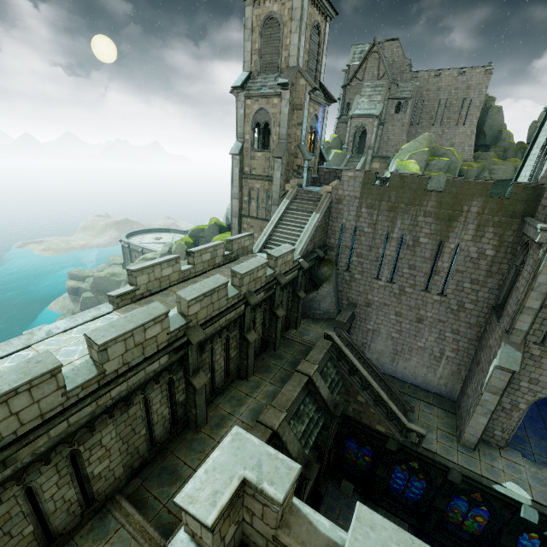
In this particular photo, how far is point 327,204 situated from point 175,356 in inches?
582

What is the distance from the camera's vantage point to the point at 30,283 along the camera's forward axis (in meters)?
62.0

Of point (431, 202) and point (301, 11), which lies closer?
point (431, 202)

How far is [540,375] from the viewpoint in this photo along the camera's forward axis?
14.0 m

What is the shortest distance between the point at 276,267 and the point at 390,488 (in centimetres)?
1703

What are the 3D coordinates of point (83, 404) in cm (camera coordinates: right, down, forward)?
(-476, 328, 684)

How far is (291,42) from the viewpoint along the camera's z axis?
64.3 feet

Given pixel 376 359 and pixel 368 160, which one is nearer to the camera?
pixel 376 359

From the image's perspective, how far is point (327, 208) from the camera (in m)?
19.8

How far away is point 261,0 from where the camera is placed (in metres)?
19.8

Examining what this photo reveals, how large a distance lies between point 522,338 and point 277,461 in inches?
605

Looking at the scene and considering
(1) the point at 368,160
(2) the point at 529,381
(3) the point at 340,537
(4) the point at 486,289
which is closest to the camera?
(3) the point at 340,537

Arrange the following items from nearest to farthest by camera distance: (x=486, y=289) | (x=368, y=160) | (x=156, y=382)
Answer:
(x=156, y=382) < (x=486, y=289) < (x=368, y=160)

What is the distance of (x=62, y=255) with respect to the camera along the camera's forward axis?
71.5 metres

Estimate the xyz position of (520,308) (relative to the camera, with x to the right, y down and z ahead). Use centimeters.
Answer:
(1200, 168, 1327)

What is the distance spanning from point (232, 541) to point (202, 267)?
1179 centimetres

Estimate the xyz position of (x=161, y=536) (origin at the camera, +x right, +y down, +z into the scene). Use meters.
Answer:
(-3.32, 7.77, 8.09)

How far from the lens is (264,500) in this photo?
3779mm

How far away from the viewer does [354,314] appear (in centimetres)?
2148

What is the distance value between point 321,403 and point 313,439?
1.69m

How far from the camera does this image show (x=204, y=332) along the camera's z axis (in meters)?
10.6

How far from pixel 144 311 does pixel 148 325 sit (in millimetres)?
481

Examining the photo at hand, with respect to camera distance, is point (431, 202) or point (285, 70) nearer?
point (431, 202)
